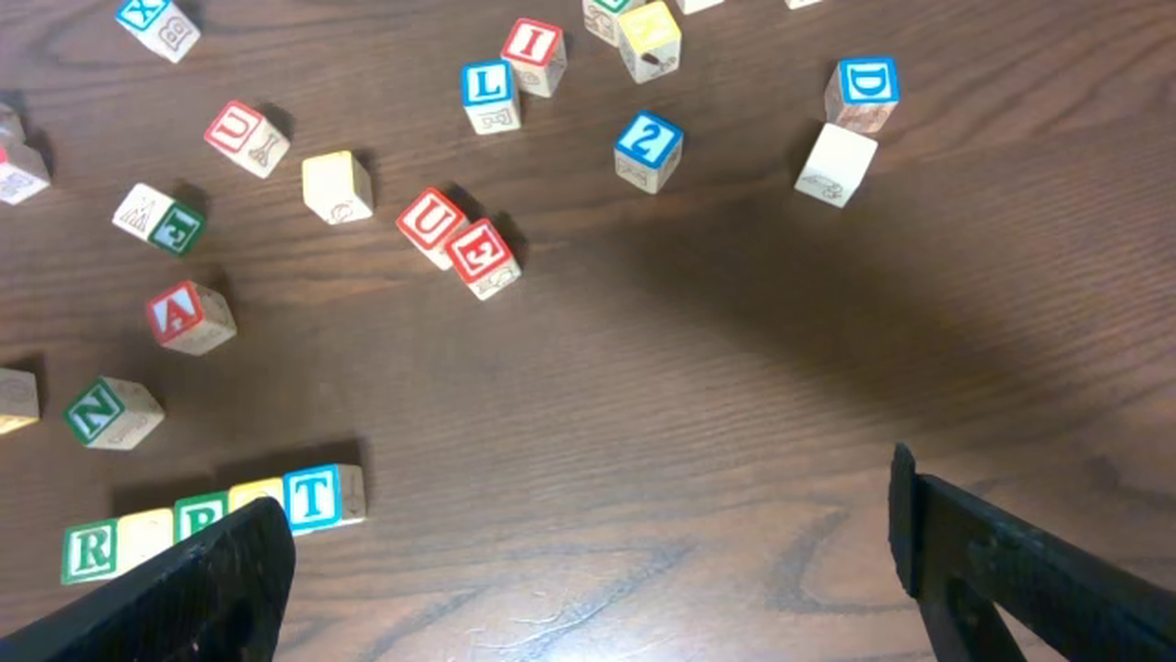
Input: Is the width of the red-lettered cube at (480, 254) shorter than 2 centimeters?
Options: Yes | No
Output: No
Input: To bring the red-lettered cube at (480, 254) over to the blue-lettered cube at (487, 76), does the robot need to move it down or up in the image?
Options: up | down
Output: up
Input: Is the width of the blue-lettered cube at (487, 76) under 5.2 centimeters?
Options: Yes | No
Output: Yes
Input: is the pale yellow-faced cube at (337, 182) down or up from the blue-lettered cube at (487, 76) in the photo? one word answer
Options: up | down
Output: down
